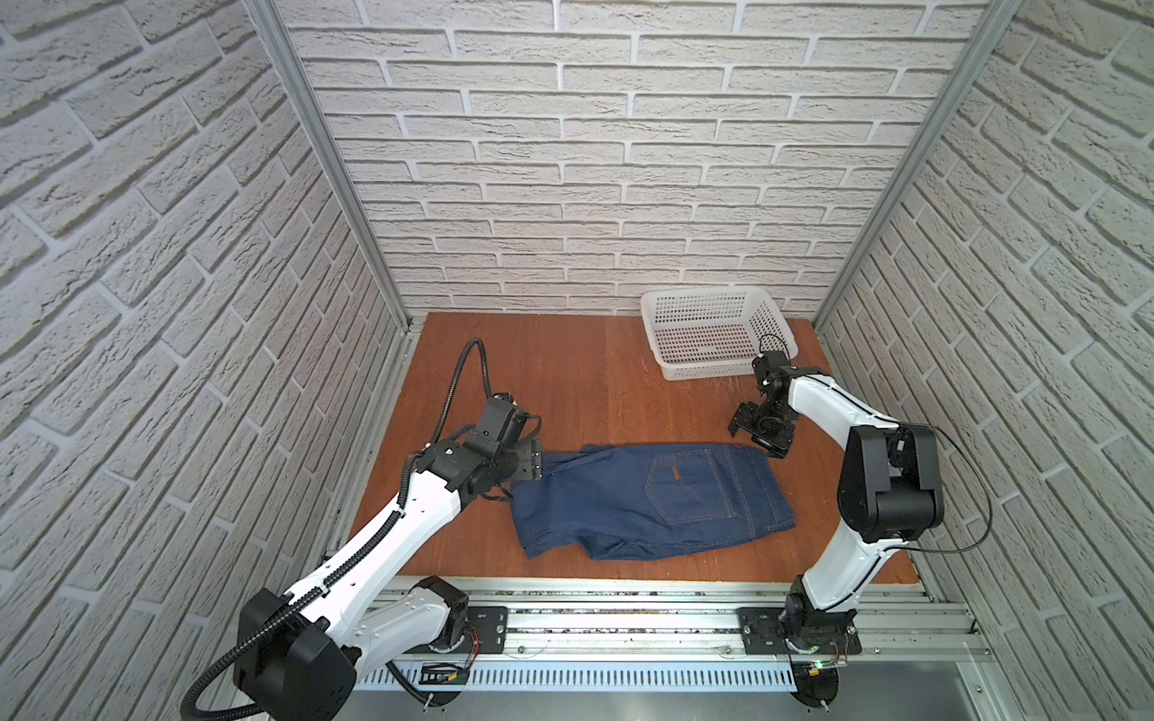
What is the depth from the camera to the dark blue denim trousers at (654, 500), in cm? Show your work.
Opposite edges: (652, 444), (655, 555)
Real size ≈ 21.5 cm
Size in pixels = √((655 − 652)² + (555 − 444)²) = 111 px
Focal length ≈ 440 px
Distance = focal length × real size / size in pixels = 440 × 21.5 / 111 = 85.2 cm
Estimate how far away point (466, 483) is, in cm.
53.8
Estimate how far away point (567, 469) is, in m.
0.885
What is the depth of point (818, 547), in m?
0.857
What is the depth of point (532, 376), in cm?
111.3
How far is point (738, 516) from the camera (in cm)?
85.4
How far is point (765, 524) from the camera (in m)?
0.852
